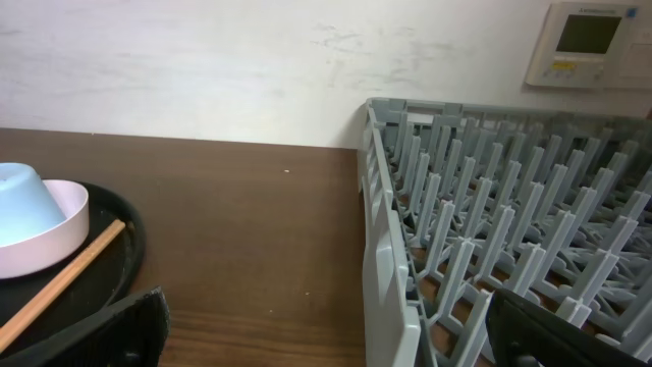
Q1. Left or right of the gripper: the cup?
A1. I'd say left.

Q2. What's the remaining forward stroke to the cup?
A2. Still 188 millimetres.

